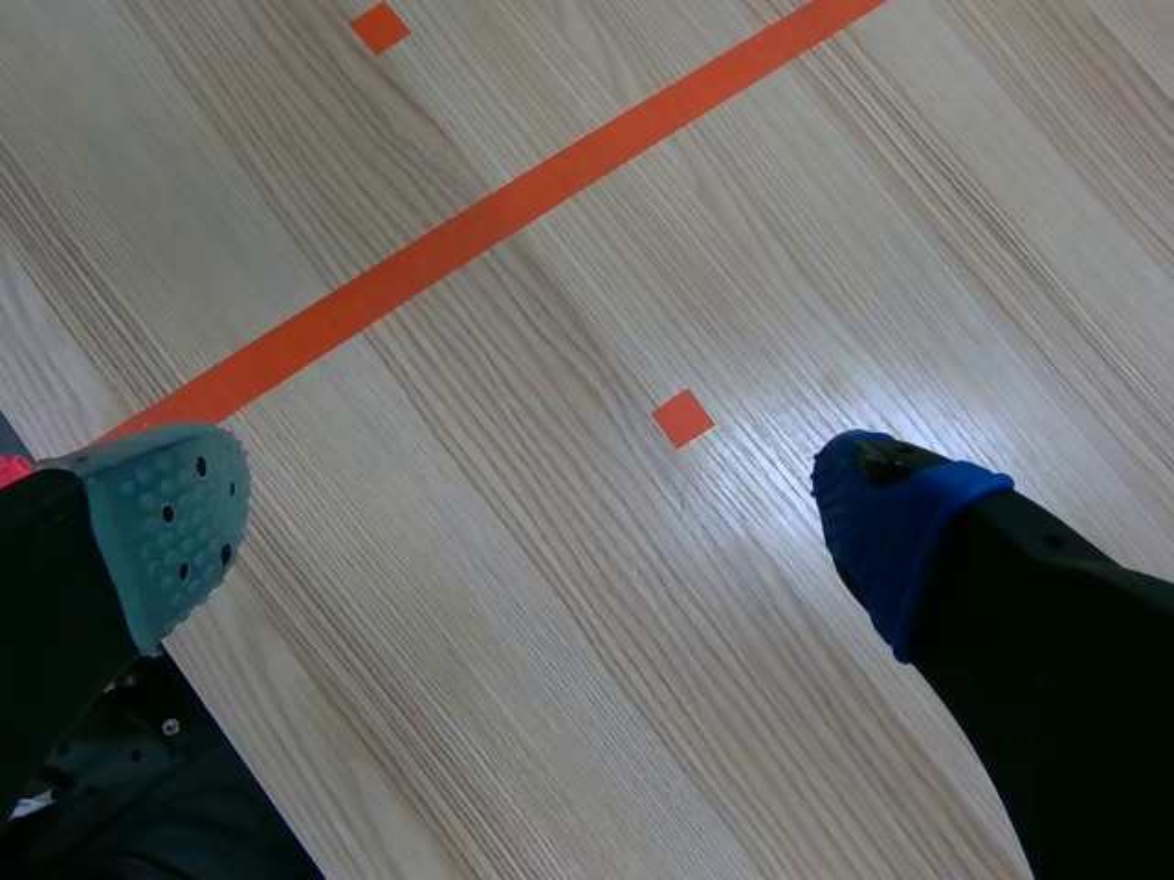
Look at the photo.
| grip width for the small orange square seen at <683, 417> (inches) | 0.8 |
| sensor-to-small orange square seen at <683, 417> distance (inches) | 12.0 |
